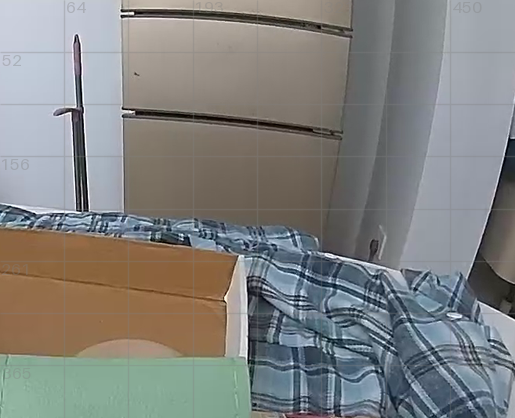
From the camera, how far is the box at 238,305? 0.287 m
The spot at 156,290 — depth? 0.346 m
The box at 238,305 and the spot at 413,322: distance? 0.119 m
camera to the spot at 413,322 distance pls 0.305 m
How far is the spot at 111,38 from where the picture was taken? 1.523 m
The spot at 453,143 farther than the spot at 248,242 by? 0.772 m
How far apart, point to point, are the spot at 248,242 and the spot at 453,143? 0.968 m
